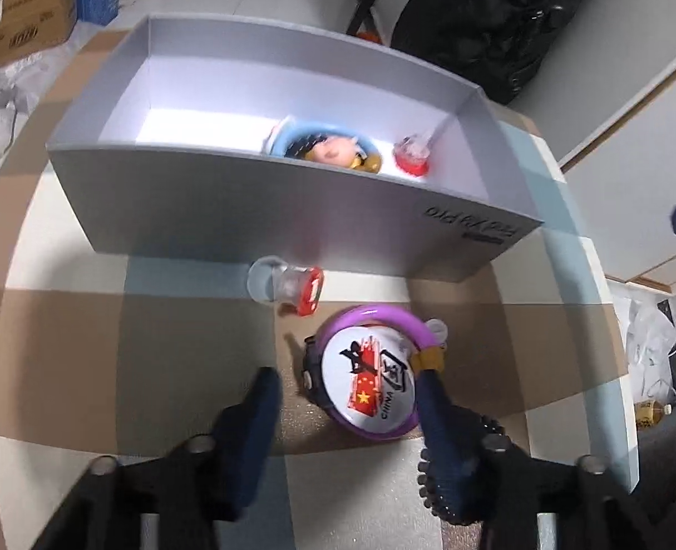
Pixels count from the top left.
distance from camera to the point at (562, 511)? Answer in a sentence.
It's 5.5 centimeters away.
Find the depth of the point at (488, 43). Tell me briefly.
Depth: 35.6 centimeters.
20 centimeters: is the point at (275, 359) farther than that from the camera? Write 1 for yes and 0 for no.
0
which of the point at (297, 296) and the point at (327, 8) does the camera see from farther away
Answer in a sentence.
That's the point at (327, 8).
